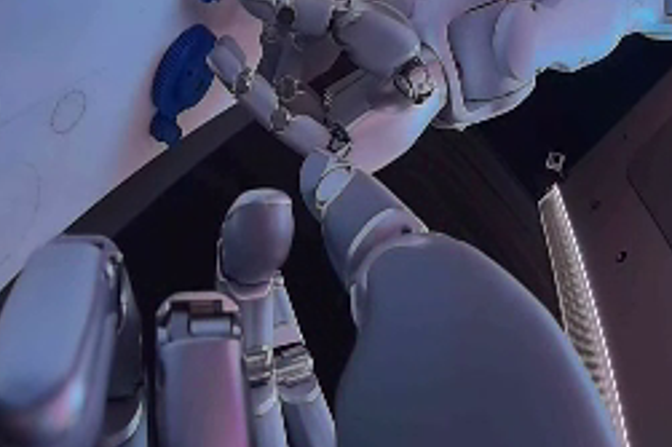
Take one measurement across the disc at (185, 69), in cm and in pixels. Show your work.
Physical size ≈ 5.7 cm
Edge pixels: (165, 111), (206, 29)
Size in pixels = √((206 - 165)² + (111 - 29)²) = 92 px
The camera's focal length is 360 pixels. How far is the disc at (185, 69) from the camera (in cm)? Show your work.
Distance from the camera = focal length × physical size / size in pixels = 360 × 5.7 / 92 = 22.3 cm
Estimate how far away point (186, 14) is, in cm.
20.7
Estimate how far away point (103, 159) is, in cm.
21.7
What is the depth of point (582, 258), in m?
2.404
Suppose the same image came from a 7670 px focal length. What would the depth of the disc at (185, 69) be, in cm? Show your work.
Distance from the camera = focal length × physical size / size in pixels = 7670 × 5.7 / 92 = 475.2 cm
